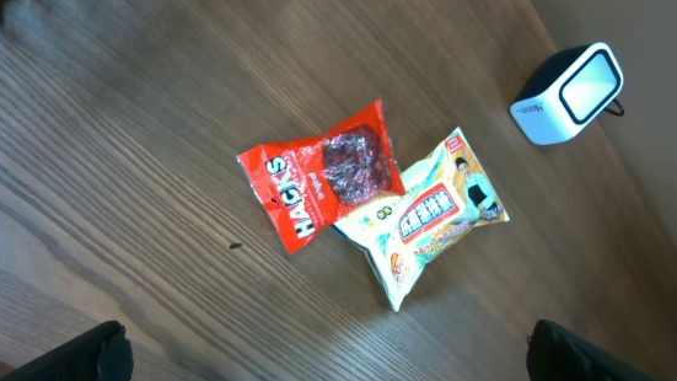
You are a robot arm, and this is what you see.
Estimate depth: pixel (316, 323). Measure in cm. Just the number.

45.7

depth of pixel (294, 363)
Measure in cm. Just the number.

44.7

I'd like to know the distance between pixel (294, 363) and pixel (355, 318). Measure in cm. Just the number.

8.9

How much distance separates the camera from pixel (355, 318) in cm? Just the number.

48.1

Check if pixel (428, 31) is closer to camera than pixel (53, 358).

no

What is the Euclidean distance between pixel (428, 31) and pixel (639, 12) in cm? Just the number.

28.4

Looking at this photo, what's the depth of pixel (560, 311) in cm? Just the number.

66.7

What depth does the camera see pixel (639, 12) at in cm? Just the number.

52.9

